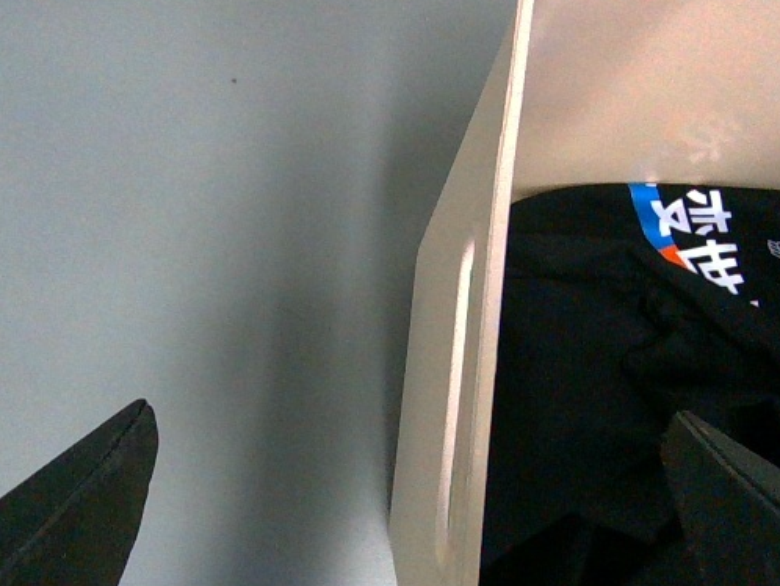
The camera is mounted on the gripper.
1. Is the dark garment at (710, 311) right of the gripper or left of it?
Right!
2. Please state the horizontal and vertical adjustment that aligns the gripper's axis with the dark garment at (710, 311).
5.7 in right, 2.6 in down.
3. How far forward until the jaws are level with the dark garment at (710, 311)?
6.0 in forward.
